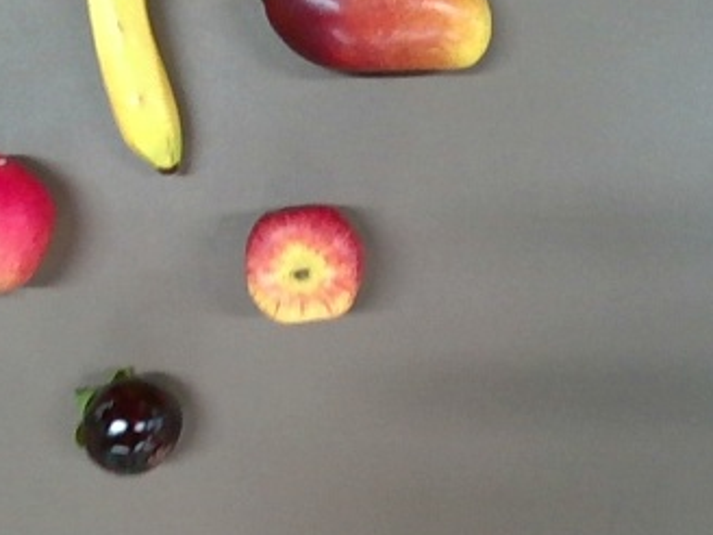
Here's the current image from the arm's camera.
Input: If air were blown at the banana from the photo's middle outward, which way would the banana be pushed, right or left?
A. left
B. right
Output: A.
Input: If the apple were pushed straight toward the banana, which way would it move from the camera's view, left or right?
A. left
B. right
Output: A.
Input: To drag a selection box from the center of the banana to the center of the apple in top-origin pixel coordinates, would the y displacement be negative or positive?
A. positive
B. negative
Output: A.
